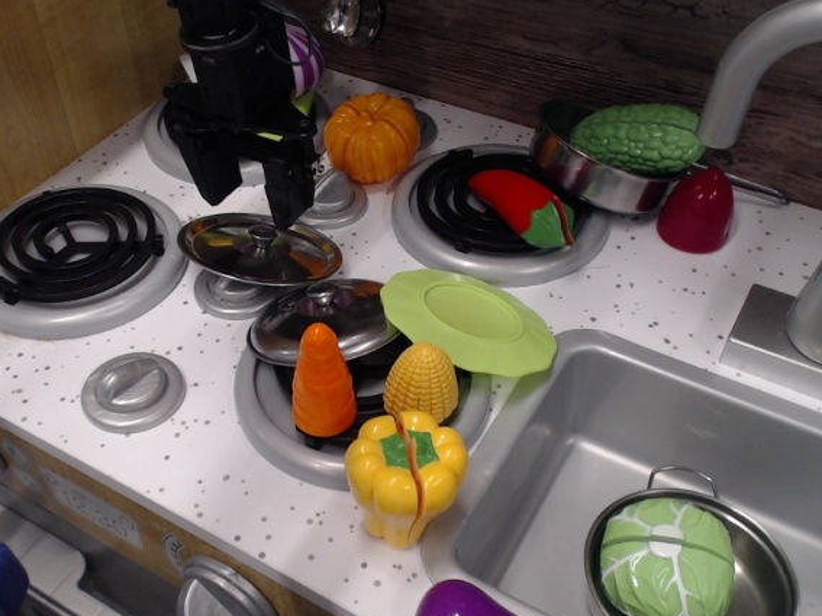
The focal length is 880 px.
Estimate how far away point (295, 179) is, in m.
0.47
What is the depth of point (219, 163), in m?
0.51
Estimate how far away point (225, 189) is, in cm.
52.4
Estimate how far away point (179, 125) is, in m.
0.49
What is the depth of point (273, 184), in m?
0.47
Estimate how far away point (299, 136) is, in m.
0.45
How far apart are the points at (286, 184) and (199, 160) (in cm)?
6.4
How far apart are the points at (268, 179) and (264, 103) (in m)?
0.04
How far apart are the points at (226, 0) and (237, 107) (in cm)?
5.5
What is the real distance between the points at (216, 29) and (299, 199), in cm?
10.5
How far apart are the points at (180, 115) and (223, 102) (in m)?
0.06
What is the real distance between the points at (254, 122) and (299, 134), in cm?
2.8
